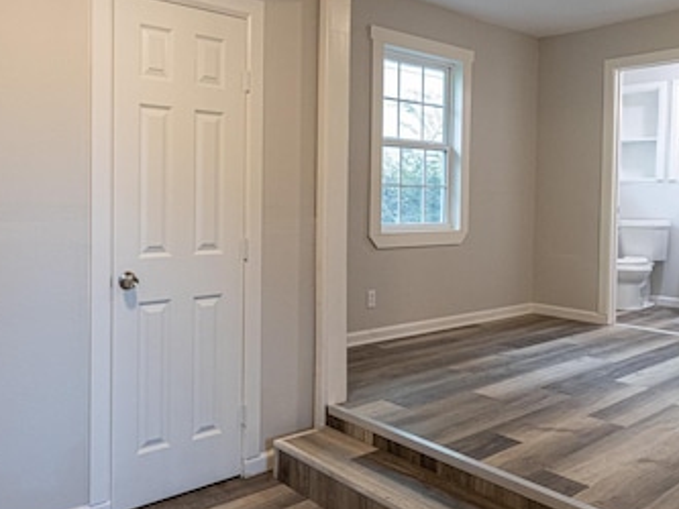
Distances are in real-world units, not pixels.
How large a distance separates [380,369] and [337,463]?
111cm

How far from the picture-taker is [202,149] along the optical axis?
2571 mm

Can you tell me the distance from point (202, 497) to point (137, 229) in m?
1.19

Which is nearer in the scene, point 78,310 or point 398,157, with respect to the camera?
point 78,310

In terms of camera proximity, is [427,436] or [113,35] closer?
[113,35]

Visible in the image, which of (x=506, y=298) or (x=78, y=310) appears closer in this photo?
(x=78, y=310)

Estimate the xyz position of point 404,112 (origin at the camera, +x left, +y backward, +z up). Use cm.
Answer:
(-47, -448, 106)

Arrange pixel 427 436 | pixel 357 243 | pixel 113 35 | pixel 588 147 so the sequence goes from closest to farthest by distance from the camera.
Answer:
pixel 113 35
pixel 427 436
pixel 357 243
pixel 588 147

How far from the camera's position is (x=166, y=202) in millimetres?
2490

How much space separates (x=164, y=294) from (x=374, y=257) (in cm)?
200

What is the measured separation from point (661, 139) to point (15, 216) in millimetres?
6245

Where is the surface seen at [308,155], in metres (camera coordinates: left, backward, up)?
(0.16, -2.95, 0.49)

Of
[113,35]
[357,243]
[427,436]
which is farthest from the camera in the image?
[357,243]

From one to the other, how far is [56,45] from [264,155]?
1.00 meters

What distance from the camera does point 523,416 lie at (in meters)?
3.01

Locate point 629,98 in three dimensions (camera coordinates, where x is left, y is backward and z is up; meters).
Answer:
(-3.08, -6.65, 1.69)

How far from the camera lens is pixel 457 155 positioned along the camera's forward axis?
4807 millimetres

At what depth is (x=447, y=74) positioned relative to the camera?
4.76 m

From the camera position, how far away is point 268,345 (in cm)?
290

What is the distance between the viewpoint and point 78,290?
2.27m

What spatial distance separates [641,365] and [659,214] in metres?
3.11

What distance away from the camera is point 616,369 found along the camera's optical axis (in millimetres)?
3841

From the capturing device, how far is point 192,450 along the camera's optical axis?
267cm
